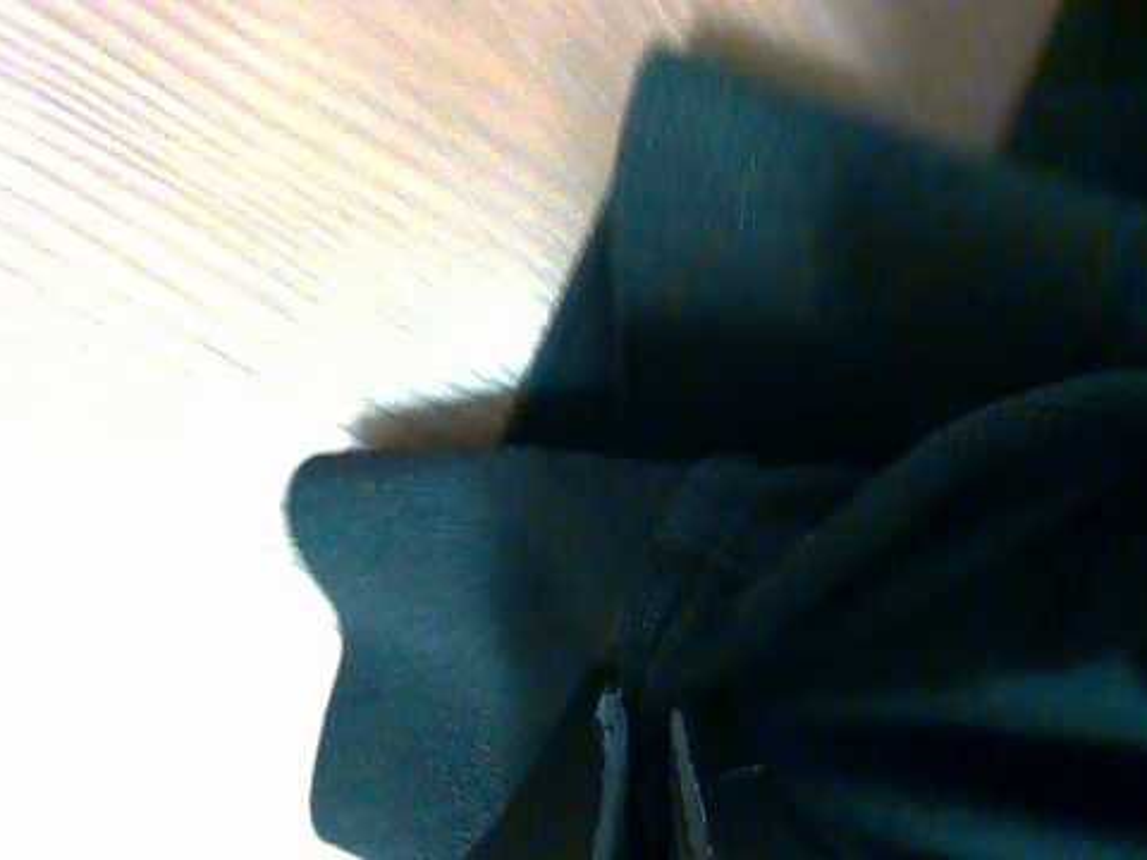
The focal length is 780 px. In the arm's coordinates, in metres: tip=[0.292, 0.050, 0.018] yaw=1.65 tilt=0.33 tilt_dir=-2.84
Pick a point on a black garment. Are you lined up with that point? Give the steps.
Black garment: at (1076, 631)
Spot straight below the gripper: (655, 622)
Gap right in the image ~ 0.064 m
Gap up in the image ~ 0.001 m
Image right, in the arm's axes = (cos(yaw), sin(yaw)) = (cos(1.65), sin(1.65)) = (-0.079, 0.997)
Image up, in the arm's axes = (-sin(yaw), cos(yaw)) = (-0.997, -0.079)
Move = gap right * image right + gap up * image up = 0.064 * (-0.079, 0.997) + 0.001 * (-0.997, -0.079) = (-0.006, 0.064) m
Target = tip + move = (0.292, 0.050) + (-0.006, 0.064) = (0.286, 0.114) m
Length of the move = sqrt((-0.006)**2 + 0.064**2) = 0.064 m
Lined up (within 0.02 m)? 0.064 >= 0.02, so no
